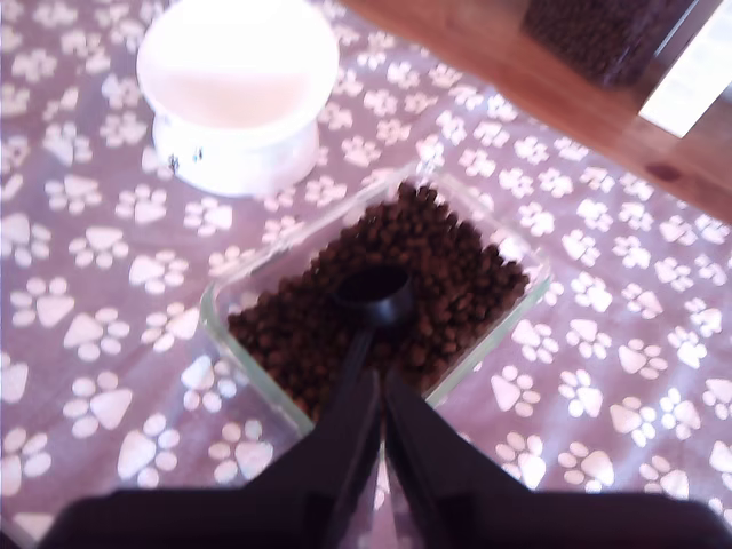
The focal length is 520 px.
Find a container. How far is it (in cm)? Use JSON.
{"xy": [237, 73], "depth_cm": 38.0}
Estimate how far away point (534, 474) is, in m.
0.297
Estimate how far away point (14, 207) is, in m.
0.318
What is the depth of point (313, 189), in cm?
38.8
